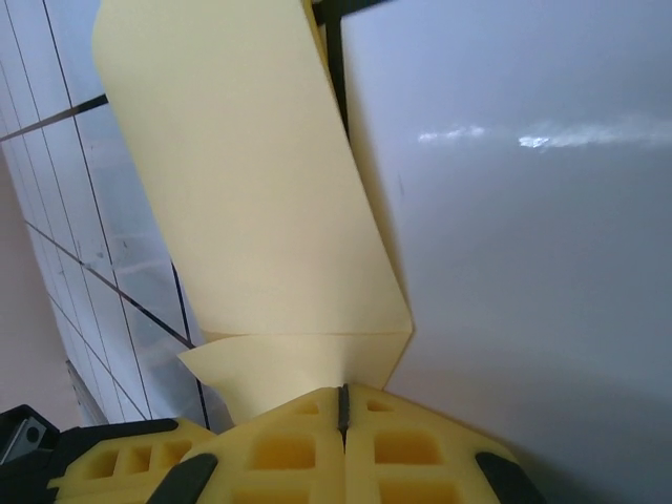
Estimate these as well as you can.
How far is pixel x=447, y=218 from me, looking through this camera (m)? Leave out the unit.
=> 0.063
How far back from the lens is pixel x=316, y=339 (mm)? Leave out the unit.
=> 99
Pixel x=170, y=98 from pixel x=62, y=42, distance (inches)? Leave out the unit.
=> 5.1
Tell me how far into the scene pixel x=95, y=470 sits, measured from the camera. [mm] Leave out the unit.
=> 136
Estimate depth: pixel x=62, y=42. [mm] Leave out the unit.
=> 192
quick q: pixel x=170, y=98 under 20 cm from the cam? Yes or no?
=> yes
